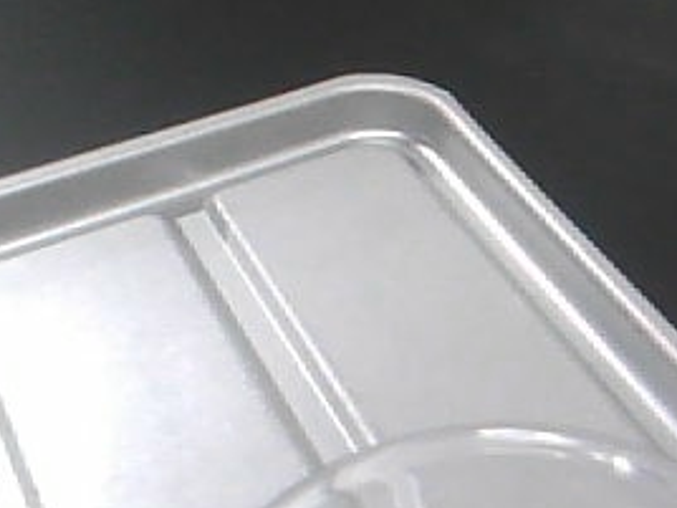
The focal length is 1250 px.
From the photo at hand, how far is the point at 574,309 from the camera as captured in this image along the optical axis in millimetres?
208

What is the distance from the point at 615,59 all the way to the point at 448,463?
0.545ft

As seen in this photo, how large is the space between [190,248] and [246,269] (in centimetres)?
1.1

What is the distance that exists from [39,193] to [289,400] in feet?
0.214

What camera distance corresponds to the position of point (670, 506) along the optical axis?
12.8 cm

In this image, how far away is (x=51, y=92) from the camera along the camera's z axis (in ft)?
0.889

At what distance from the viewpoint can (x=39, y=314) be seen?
0.711 feet

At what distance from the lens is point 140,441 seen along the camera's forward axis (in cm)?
19.5

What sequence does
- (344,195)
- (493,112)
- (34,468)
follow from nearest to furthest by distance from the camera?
1. (34,468)
2. (344,195)
3. (493,112)

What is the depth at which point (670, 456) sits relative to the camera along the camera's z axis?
18.5 centimetres

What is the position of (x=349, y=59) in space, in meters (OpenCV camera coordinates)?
(0.003, -0.043, 0.280)

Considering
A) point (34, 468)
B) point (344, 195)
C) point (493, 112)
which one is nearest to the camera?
point (34, 468)

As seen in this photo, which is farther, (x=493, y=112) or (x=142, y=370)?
(x=493, y=112)

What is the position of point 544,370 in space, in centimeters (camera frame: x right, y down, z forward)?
(3.3, 1.9, 19.9)

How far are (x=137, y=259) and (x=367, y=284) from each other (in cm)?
4.1

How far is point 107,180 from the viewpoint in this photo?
23.6 cm

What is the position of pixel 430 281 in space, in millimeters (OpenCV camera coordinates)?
(16, 5, 218)

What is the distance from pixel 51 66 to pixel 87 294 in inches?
3.00

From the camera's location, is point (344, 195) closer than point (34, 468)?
No

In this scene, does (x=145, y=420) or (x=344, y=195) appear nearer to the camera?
(x=145, y=420)

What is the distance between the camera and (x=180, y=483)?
18.8 centimetres

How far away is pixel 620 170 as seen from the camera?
0.247m
